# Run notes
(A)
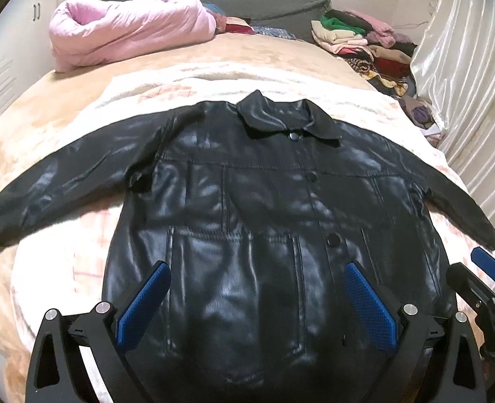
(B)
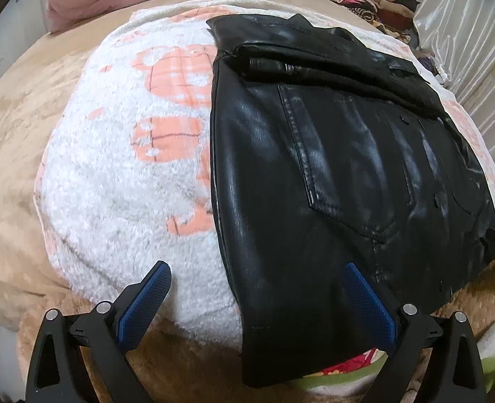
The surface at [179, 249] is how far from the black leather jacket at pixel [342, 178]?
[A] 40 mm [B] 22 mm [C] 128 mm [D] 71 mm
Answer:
C
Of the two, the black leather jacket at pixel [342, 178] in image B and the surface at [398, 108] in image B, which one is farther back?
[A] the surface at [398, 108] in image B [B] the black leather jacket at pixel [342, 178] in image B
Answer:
A
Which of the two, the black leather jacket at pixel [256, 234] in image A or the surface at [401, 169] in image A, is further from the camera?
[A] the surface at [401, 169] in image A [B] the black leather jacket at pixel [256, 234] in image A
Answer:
A
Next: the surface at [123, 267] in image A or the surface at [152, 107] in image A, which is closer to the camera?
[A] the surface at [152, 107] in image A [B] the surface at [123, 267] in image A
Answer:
B
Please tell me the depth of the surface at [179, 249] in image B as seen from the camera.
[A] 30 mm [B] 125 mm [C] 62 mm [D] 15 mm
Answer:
B
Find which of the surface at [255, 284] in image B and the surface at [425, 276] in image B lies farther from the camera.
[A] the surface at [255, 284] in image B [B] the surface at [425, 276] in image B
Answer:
B
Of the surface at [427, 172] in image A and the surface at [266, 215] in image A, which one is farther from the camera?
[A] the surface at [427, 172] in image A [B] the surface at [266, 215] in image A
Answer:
A
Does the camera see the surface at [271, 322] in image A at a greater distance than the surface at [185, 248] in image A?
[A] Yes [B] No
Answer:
B
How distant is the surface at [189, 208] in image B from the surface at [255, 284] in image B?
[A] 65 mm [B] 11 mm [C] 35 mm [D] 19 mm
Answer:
A
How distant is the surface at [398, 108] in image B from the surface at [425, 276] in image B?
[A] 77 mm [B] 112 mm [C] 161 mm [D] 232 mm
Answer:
D
